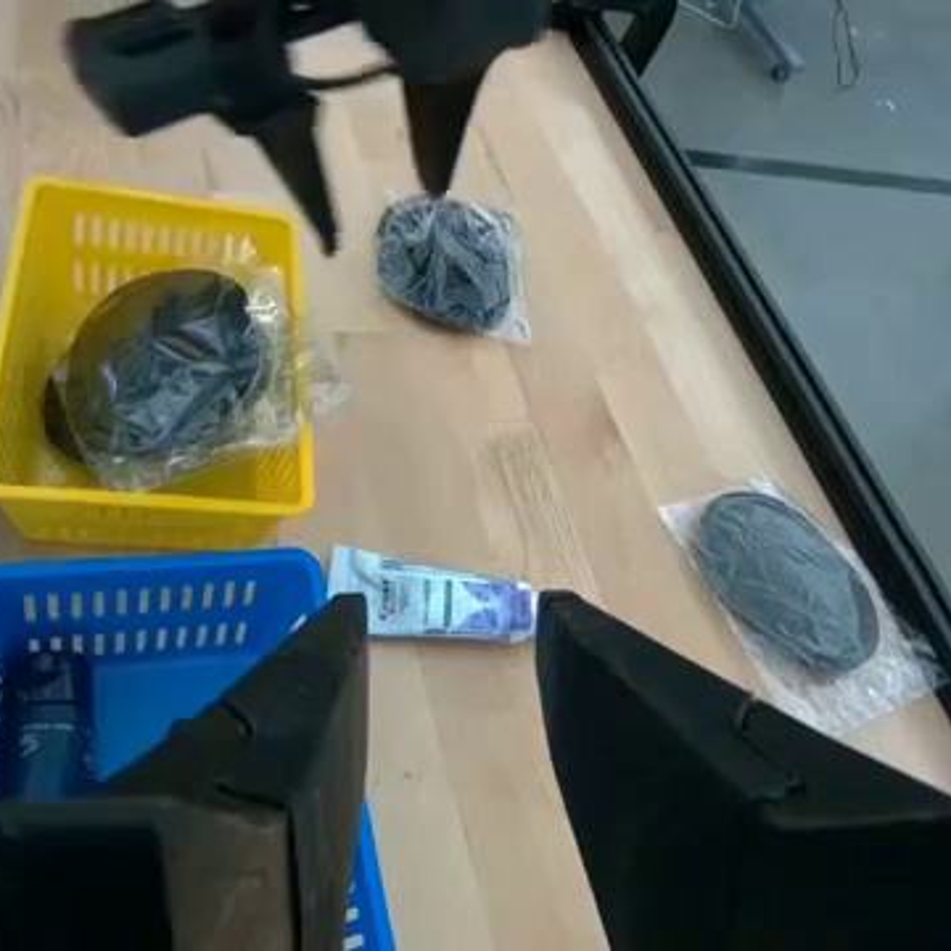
### Would shifting the round grey packet near (167, 371) to the right, in the camera's view, reduce its clearance from the white tube?
A: no
B: yes
B

### If the photo is revealed on screen with an upward wipe, which of the round grey packet near (167, 371) or the white tube shows up first?
A: the white tube
B: the round grey packet
A

### To help a person at the camera spot the white tube, should I tell them it's left or right of the round grey packet near (167, 371)?
A: right
B: left
A

### Scanning this photo from top to bottom, which do you reach first, the round grey packet near (167, 371) or the white tube?
A: the white tube
B: the round grey packet
B

